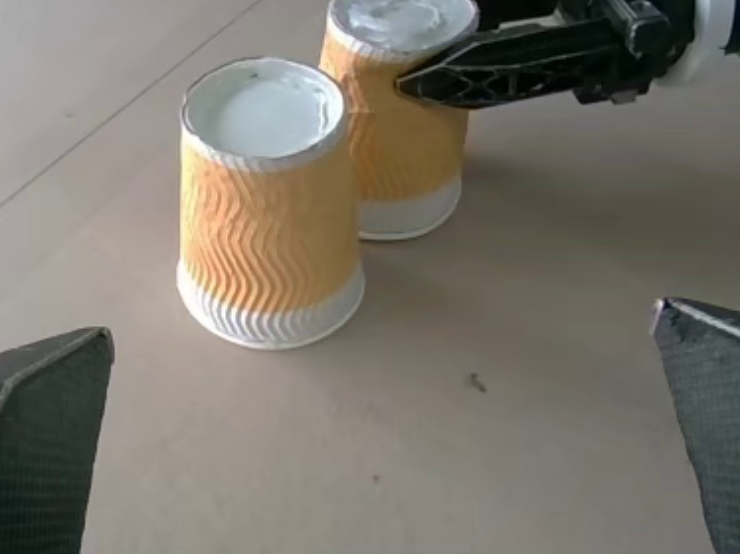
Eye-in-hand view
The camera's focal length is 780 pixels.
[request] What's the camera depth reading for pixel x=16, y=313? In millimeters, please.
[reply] 295
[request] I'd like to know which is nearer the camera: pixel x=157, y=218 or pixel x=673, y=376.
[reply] pixel x=673, y=376
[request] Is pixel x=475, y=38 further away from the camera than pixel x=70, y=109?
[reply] nope
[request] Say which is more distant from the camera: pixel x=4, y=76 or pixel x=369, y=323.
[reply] pixel x=4, y=76
